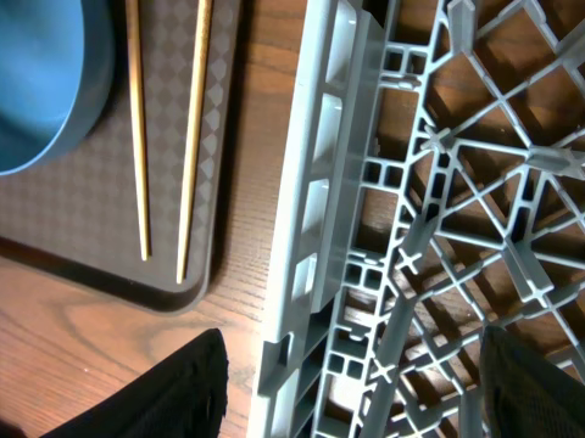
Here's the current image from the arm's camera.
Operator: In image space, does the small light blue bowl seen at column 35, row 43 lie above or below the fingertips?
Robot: Above.
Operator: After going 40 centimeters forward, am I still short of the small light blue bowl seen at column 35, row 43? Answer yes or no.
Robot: No.
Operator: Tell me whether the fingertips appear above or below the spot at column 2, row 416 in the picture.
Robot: Above.
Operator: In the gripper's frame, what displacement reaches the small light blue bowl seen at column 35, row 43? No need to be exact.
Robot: Left: 0.25 meters, up: 0.07 meters, forward: 0.27 meters.
